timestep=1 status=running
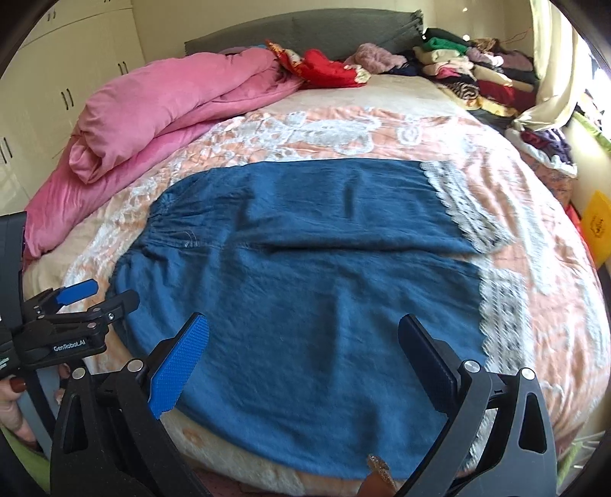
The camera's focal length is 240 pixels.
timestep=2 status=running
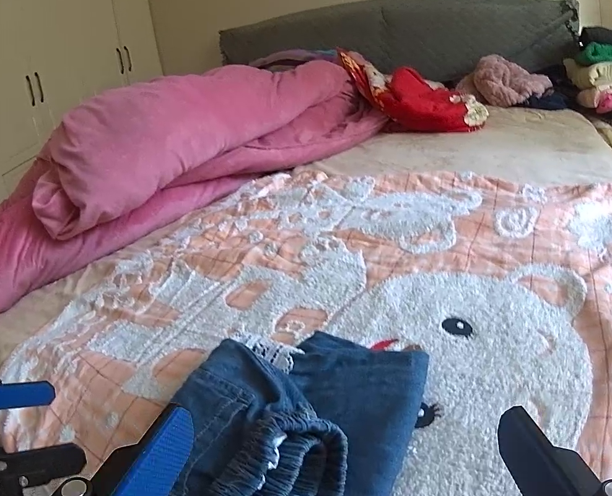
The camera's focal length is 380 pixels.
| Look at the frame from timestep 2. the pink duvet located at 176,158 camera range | 65.2 centimeters |
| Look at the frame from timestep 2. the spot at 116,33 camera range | 224.4 centimeters |
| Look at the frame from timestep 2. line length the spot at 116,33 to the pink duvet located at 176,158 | 247.6 centimeters |
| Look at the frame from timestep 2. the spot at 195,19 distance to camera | 236.9 centimeters |
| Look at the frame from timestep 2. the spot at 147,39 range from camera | 248.2 centimeters |
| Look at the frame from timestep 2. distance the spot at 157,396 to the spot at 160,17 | 309.5 centimeters |
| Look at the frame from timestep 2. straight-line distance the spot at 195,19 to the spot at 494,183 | 264.3 centimeters |
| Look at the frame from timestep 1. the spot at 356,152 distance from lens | 38.4 centimeters |
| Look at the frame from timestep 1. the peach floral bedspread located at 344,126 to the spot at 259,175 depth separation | 14.8 centimeters |
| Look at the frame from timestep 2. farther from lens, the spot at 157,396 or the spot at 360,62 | the spot at 360,62 |
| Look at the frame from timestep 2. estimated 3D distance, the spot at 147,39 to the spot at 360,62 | 212.3 centimeters |
